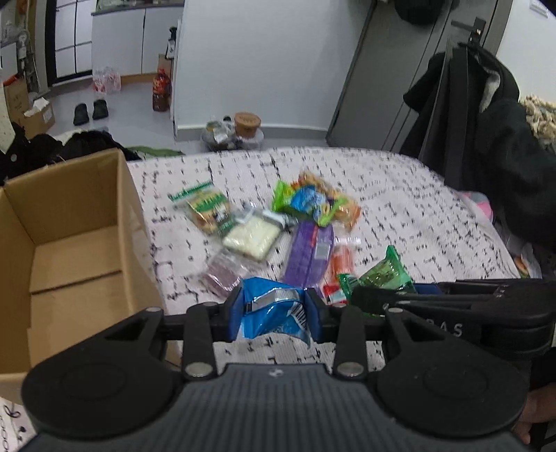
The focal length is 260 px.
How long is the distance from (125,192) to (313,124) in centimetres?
149.3

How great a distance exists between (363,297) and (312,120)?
4.930 ft

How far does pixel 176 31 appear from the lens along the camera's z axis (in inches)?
39.72

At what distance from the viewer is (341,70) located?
1.237 metres

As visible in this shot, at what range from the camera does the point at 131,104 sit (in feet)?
4.869

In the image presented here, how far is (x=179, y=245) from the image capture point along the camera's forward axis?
0.276m

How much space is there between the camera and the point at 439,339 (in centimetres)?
6.7

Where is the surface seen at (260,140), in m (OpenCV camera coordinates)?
(-0.070, -0.460, 1.260)

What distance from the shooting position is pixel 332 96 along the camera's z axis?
1.363 metres

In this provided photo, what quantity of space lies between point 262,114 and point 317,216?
1.241m

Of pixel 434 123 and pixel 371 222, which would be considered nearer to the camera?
pixel 371 222

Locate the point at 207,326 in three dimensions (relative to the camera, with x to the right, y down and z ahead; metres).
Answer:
(-0.023, 0.032, 0.082)

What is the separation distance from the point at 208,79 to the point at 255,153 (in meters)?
0.989

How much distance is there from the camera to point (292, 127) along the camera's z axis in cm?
144.3

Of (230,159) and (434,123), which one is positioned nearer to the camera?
(230,159)

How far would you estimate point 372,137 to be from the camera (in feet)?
3.991
